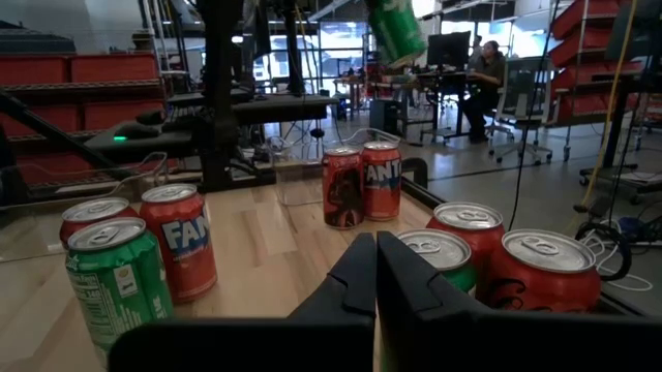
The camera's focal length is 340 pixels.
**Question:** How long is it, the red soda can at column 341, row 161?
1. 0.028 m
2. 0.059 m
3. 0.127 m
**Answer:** 3. 0.127 m

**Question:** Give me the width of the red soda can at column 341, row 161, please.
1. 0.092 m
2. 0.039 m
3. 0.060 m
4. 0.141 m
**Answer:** 3. 0.060 m

